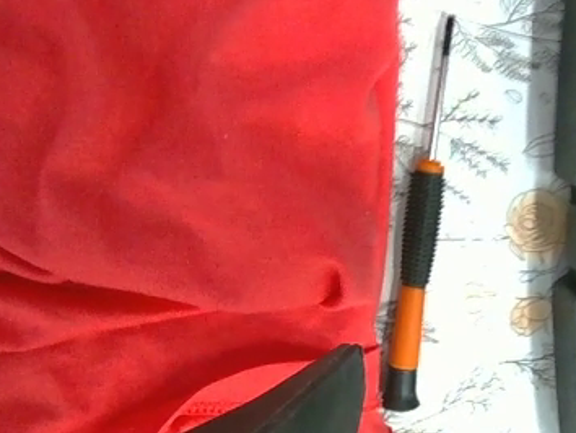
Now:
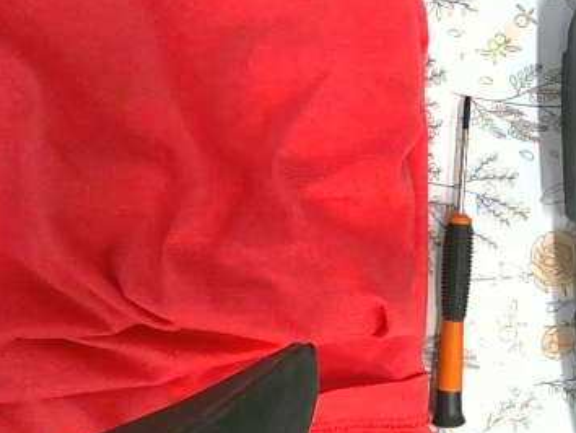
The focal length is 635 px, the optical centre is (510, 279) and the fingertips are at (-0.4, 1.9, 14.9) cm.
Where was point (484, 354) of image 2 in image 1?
[445, 326]
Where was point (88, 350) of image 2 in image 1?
out of view
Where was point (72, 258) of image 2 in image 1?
out of view
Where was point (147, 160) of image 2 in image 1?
[19, 51]
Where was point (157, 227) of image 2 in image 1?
[30, 143]
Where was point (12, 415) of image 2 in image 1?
out of view
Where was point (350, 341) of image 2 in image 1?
[291, 308]
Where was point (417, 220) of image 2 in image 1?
[381, 164]
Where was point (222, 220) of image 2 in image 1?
[125, 143]
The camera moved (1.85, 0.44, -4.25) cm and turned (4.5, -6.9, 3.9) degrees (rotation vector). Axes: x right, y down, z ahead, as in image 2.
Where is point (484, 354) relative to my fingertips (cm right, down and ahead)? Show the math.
Match in image 1: (445, 326)
Lens distortion: small
With the camera's turn undone = (445, 326) rotated by (-4.5, 6.9, -3.9) degrees = (527, 378)
Shift in x = 527 - 484 = 43 px
Pixels from centre = 527 - 510 = 17 px
Depth = (focal length * move right - pixels from centre * move ahead) / shift = (635 * 1.85 - 17 * (-4.25)) / 43 = (1174.75 - (-72.25)) / 43 = 1247 / 43 = 29.0 cm
Right of the camera = (x - centre x) * depth / focal length = (484 - 510) * 29.0 / 635 = -1.2 cm
Down from the camera = (y - centre y) * depth / focal length = (354 - 279) * 29.0 / 635 = 3.4 cm
Offset = (right, down, depth) - fingertips = (-1.2, 3.4, 29.0) - (-0.4, 1.9, 14.9) = (-0.8, 1.5, 14.1) cm
Between the fingers? no
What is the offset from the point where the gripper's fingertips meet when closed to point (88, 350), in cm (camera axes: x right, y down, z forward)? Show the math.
Match in image 1: out of view, so can't triangulate
Estimated depth: about 23.3 cm
Right of the camera: about -15.7 cm
Down from the camera: about 2.7 cm
Offset = (right, down, depth) - fingertips = (-15.7, 2.7, 23.3) - (-0.4, 1.9, 14.9) = (-15.3, 0.8, 8.4) cm
Between the fingers? no
